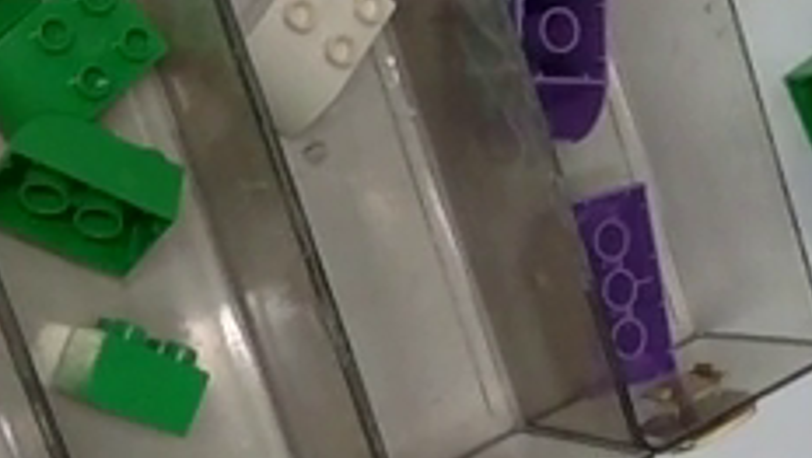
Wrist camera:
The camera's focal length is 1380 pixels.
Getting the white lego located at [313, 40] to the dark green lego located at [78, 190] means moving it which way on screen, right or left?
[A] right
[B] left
B

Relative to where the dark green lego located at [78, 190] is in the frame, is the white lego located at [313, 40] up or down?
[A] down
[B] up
B

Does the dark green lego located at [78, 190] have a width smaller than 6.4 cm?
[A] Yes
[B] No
A

